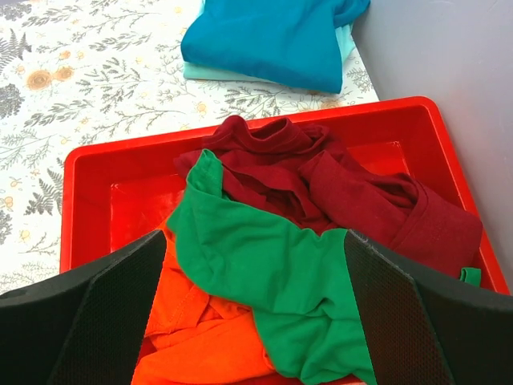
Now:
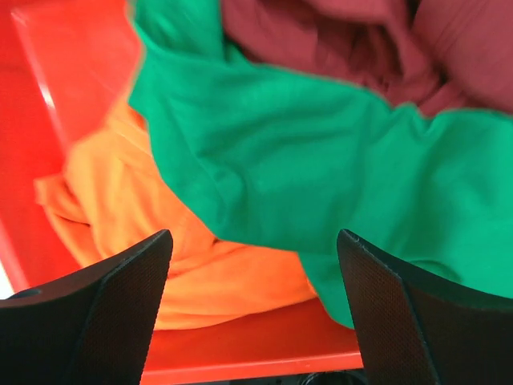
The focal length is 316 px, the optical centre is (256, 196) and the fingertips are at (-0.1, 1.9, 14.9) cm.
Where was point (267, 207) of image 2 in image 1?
[236, 275]
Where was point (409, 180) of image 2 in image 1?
[314, 266]
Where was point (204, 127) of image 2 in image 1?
[208, 227]
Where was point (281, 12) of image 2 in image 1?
[249, 187]
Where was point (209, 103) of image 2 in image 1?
[213, 213]
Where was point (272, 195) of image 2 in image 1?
[239, 269]
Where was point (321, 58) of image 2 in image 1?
[268, 207]
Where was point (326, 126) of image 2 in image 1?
[267, 232]
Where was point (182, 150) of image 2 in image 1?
[194, 244]
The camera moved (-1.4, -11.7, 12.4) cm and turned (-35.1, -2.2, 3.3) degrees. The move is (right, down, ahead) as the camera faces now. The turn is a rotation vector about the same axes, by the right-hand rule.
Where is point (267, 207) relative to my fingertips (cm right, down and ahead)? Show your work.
Same point in image 1: (236, 275)
Lens distortion: small
With the camera's turn undone = (236, 275) rotated by (35.1, 2.2, -3.3) degrees = (247, 75)
Parallax in y = 75 - 207 = -132 px
Pixels from centre = 75 - 196 = -121 px
Depth = (focal length * move down - pixels from centre * move ahead) / parallax = (316 * (-11.7) - (-121) * 12.4) / (-132) = (-3697.2 - (-1500.4)) / (-132) = -2196.8 / (-132) = 16.6 cm
Right of the camera = (x - centre x) * depth / focal length = (267 - 256) * 16.6 / 316 = 0.6 cm
Down from the camera = (y - centre y) * depth / focal length = (207 - 196) * 16.6 / 316 = 0.6 cm
Offset = (right, down, depth) - fingertips = (0.6, 0.6, 16.6) - (-0.1, 1.9, 14.9) = (0.7, -1.3, 1.7) cm
Would the fingertips close on that exact spot? no
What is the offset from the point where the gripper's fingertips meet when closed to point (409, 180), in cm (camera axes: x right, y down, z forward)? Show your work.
Same point in image 1: (314, 266)
Lens distortion: small
With the camera's turn undone = (314, 266) rotated by (35.1, 2.2, -3.3) degrees = (329, 60)
Parallax in y = 60 - 180 = -120 px
Pixels from centre = 60 - 196 = -136 px
Depth = (focal length * move down - pixels from centre * move ahead) / parallax = (316 * (-11.7) - (-136) * 12.4) / (-120) = (-3697.2 - (-1686.4)) / (-120) = -2010.8 / (-120) = 16.8 cm
Right of the camera = (x - centre x) * depth / focal length = (409 - 256) * 16.8 / 316 = 8.1 cm
Down from the camera = (y - centre y) * depth / focal length = (180 - 196) * 16.8 / 316 = -0.9 cm
Offset = (right, down, depth) - fingertips = (8.1, -0.9, 16.8) - (-0.1, 1.9, 14.9) = (8.2, -2.8, 1.9) cm
Would the fingertips close on that exact spot? no
